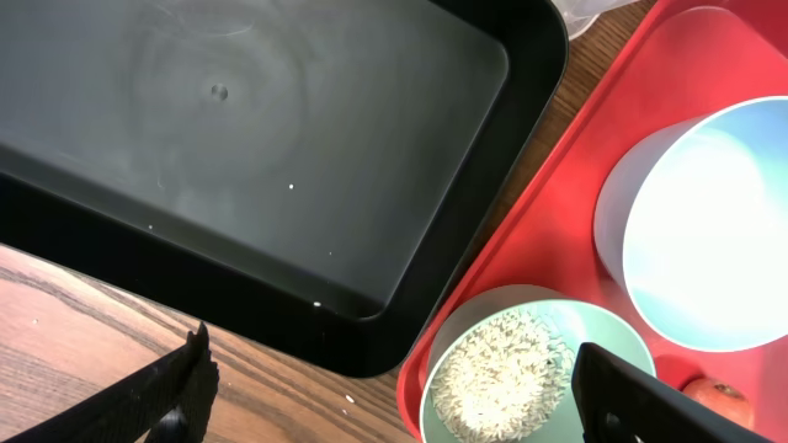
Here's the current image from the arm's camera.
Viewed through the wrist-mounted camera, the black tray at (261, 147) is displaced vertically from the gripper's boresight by 17 mm up.
